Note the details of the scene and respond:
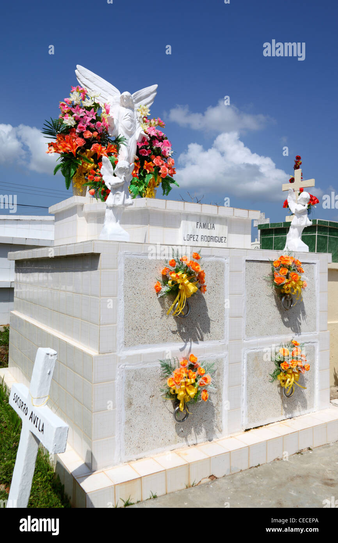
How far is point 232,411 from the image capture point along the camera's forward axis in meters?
4.90

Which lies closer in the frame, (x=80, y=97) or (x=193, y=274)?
(x=193, y=274)

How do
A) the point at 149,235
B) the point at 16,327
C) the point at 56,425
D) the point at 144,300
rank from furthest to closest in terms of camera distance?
the point at 16,327 → the point at 149,235 → the point at 144,300 → the point at 56,425

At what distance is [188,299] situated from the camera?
14.9ft

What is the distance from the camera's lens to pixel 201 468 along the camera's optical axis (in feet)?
14.0

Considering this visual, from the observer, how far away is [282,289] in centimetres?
528

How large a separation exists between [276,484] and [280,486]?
0.06 metres

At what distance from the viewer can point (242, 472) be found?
4559 mm

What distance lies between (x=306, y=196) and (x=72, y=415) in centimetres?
462

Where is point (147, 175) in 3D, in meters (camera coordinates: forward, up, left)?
(7.09, 1.77, 0.39)

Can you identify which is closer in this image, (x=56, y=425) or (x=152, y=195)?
(x=56, y=425)

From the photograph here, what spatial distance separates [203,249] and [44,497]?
10.2ft

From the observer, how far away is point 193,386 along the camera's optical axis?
4312mm

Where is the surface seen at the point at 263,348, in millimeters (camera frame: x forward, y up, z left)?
(5242, -1048, -1286)

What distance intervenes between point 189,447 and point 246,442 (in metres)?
0.75

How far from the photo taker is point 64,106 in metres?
6.65

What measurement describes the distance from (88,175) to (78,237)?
107 cm

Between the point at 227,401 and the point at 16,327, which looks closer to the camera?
the point at 227,401

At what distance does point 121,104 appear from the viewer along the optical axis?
6.75 metres

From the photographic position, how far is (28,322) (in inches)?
251

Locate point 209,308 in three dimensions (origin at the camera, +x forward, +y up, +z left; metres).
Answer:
(4.74, -0.45, -0.49)

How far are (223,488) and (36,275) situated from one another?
4.02m

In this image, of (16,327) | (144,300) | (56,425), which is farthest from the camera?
(16,327)
